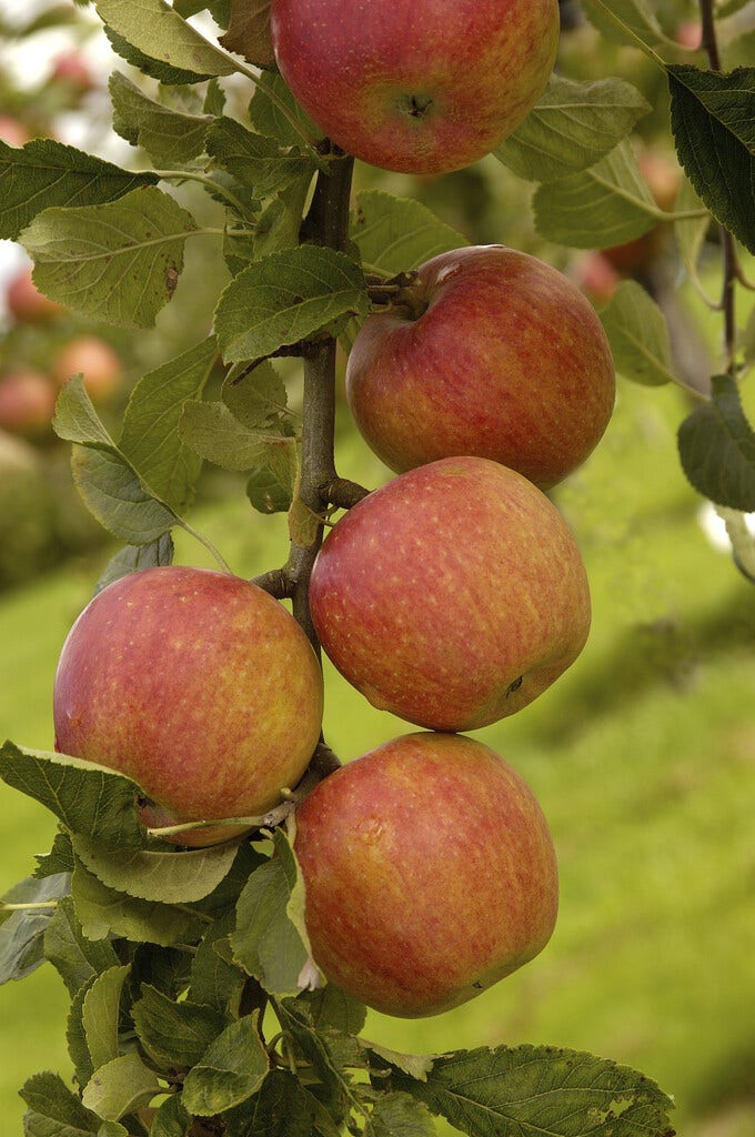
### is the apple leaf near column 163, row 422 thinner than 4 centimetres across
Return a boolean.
true

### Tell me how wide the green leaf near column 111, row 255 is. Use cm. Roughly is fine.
approximately 3 centimetres

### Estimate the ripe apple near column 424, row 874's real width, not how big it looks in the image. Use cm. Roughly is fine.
approximately 8 centimetres

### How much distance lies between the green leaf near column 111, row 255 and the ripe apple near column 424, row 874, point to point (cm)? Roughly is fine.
approximately 19 centimetres

